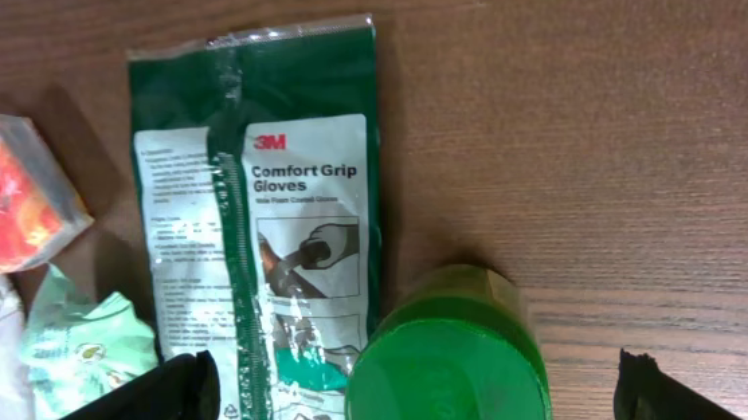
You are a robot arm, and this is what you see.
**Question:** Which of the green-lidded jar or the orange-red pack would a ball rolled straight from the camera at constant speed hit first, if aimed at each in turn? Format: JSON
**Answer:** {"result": "the green-lidded jar"}

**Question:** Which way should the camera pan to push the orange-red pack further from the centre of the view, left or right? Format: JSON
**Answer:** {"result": "right"}

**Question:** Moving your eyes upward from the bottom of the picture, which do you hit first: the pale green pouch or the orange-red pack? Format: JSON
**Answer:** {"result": "the pale green pouch"}

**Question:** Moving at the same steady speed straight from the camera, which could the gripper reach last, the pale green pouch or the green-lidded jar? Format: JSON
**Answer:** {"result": "the pale green pouch"}

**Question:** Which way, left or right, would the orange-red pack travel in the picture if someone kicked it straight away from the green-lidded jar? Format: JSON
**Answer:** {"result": "left"}

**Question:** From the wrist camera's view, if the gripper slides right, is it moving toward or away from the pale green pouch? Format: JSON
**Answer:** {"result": "away from"}

